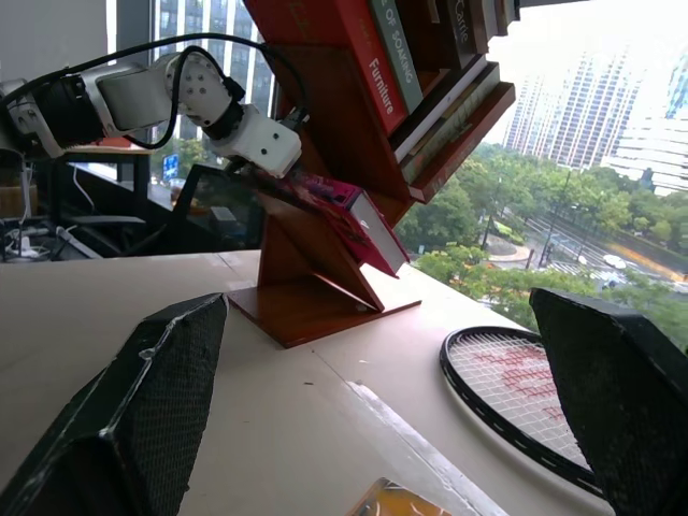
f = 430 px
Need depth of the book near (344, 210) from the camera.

16.0 inches

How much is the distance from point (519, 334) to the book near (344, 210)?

13.3 inches

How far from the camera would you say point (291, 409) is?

16.3 inches

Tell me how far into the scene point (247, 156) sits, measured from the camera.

16.3 inches

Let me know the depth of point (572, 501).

13.7 inches

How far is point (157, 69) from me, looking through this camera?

14.4 inches

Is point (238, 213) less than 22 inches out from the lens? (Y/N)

N

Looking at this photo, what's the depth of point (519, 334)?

22.9 inches

